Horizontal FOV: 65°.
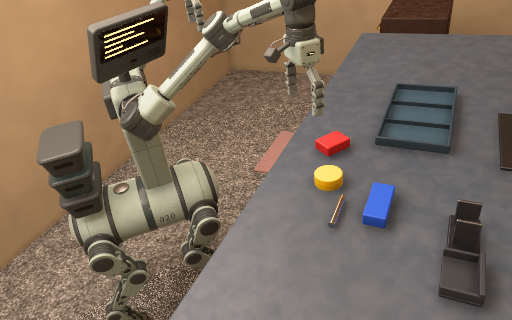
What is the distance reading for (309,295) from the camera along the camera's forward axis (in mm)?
752

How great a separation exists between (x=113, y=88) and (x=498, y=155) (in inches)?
43.24

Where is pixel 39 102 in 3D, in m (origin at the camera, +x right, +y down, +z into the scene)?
(-1.185, -0.315, 2.205)

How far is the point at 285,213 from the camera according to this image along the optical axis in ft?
3.098

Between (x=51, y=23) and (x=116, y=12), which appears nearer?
(x=51, y=23)

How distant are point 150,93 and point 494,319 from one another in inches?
37.08

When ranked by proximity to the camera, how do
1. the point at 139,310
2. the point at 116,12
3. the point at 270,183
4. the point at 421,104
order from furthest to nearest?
the point at 116,12 → the point at 139,310 → the point at 421,104 → the point at 270,183

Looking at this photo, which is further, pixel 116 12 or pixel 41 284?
pixel 116 12

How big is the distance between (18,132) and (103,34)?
136.2 centimetres

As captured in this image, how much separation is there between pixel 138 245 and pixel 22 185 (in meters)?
0.711

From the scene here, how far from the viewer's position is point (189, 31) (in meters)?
3.346

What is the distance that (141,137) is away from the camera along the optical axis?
1.172 meters

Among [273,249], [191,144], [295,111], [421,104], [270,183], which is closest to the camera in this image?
[273,249]

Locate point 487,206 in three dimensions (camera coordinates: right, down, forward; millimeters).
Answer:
(508, 102, 884)

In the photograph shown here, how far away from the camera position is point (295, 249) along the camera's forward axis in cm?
84.9

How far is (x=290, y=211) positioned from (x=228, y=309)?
28.6 cm

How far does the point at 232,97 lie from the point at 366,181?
2.658 meters

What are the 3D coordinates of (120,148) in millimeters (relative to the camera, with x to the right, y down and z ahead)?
(-948, -80, 2818)

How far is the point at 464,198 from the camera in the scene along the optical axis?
0.913 m

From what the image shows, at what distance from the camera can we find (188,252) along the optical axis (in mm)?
1533

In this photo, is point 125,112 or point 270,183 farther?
point 125,112

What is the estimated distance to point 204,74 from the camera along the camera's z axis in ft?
11.958

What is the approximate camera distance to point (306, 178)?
41.08 inches
